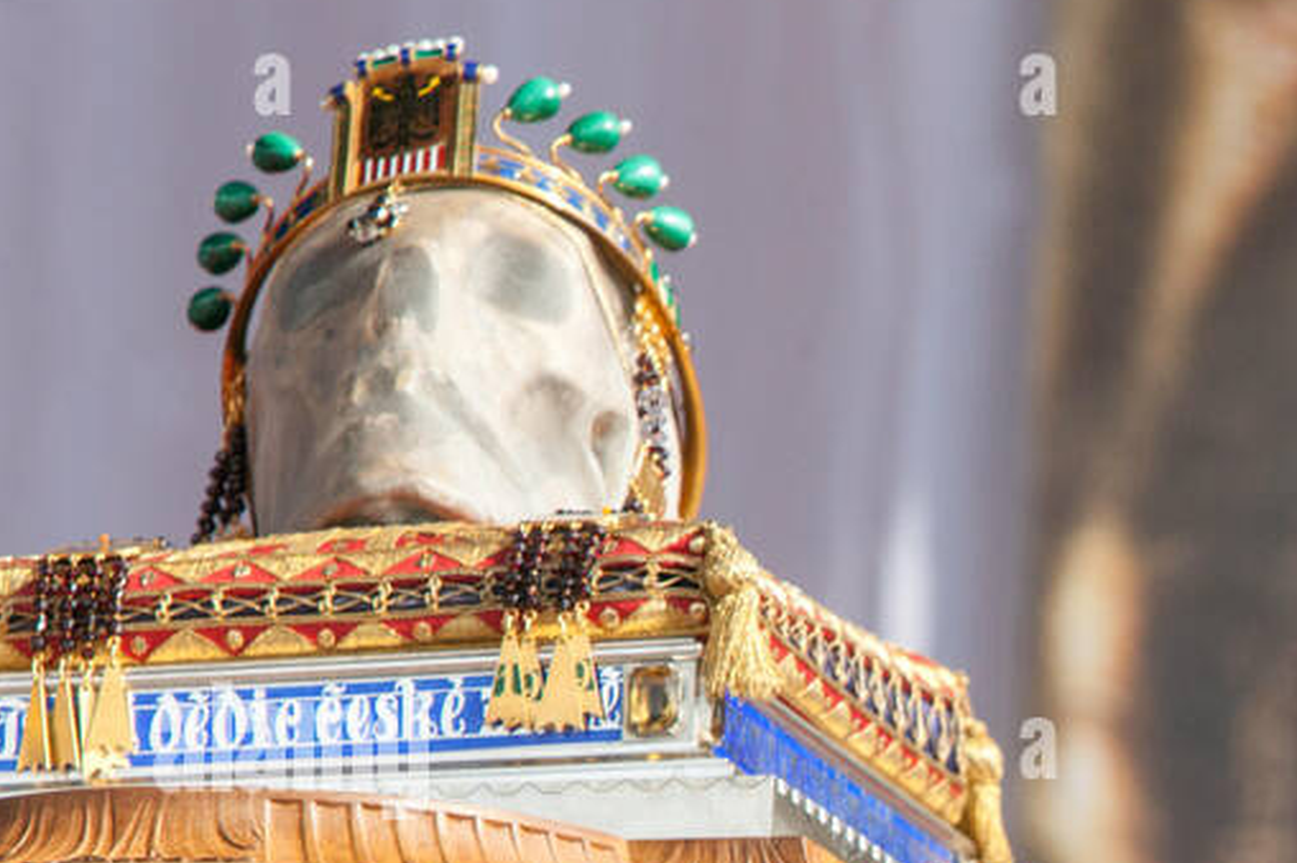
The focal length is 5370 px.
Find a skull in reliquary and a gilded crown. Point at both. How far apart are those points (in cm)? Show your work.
Skull in reliquary: pixel (440, 368), depth ≈ 227.2 cm
Gilded crown: pixel (458, 149), depth ≈ 237.8 cm
Gap in the image plane ≈ 11.4 cm
Depth gap = 237.8 - 227.2 = 10.6 cm
Straight-line distance = √(gap in the image plane² + depth gap²) = √(11.4² + 10.6²) = 15.6 cm
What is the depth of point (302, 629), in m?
2.111
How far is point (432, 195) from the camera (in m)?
2.365
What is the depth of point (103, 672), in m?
2.120
